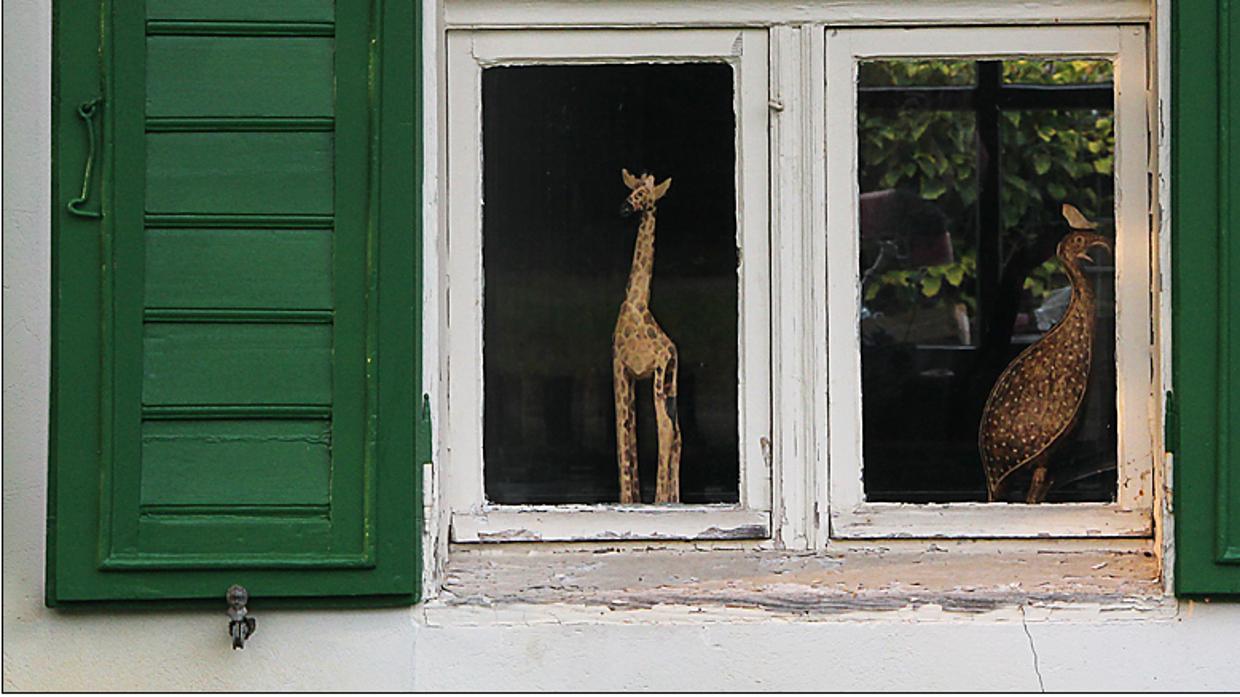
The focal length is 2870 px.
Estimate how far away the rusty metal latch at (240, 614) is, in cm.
477.0
